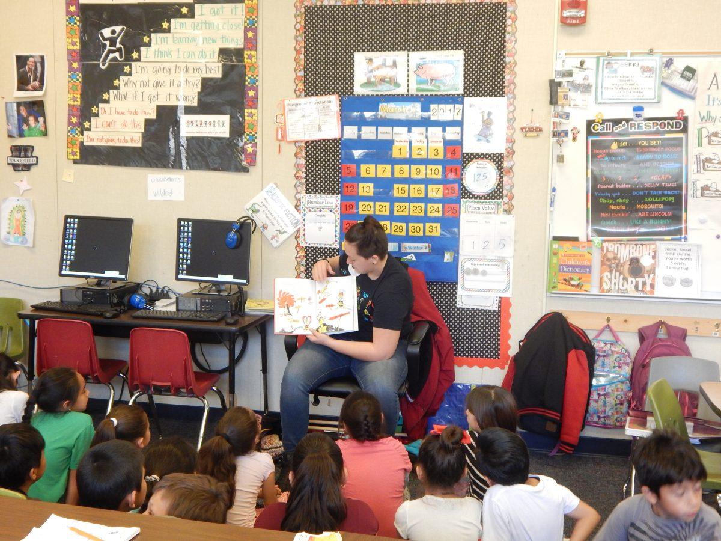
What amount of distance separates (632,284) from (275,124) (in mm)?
2168

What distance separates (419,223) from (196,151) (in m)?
1.38

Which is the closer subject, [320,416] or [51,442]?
[51,442]

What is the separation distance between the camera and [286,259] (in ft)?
12.4

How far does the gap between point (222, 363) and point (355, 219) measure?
122 centimetres

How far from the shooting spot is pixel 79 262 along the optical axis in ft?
12.2

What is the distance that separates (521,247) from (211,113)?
6.36 feet

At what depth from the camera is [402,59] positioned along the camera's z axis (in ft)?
11.7

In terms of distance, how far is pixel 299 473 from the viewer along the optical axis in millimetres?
1720

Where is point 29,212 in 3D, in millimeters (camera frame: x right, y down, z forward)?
(-2074, -363, 4012)

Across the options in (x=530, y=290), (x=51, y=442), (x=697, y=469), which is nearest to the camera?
(x=697, y=469)

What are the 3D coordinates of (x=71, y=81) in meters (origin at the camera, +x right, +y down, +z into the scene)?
(-1.75, -1.15, 3.89)

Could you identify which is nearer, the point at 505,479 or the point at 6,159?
the point at 505,479

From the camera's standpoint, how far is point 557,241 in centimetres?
347

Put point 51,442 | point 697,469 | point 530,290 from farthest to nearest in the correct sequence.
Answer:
1. point 530,290
2. point 51,442
3. point 697,469

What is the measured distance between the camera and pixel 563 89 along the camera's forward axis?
3398 mm

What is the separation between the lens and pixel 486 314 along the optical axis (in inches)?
142

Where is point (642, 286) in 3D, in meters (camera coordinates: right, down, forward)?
(1.50, 0.08, 3.41)

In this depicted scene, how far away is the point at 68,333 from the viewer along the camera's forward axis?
328 centimetres

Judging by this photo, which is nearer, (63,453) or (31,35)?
(63,453)

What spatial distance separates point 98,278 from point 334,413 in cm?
159

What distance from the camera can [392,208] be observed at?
143 inches

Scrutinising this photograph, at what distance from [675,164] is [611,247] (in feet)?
1.75
